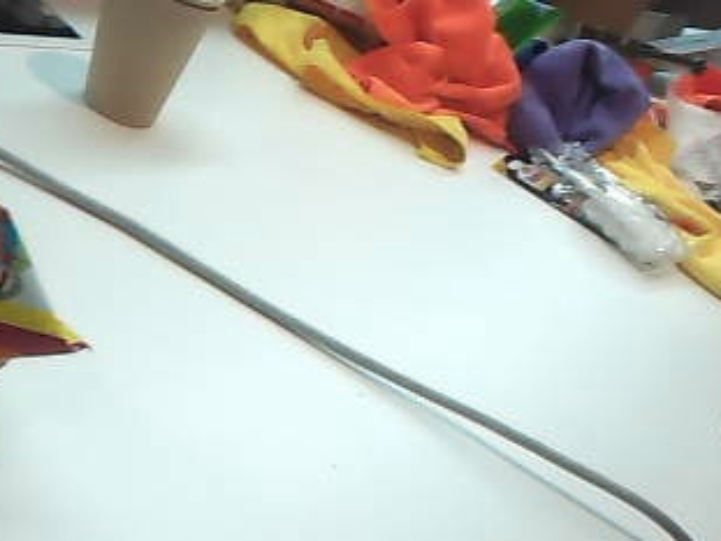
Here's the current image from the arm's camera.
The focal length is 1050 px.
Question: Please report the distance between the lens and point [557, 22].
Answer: 111.7 cm

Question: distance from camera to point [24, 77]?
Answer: 69.3 cm

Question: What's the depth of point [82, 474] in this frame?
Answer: 42.0 cm

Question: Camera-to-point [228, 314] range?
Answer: 57.1 cm

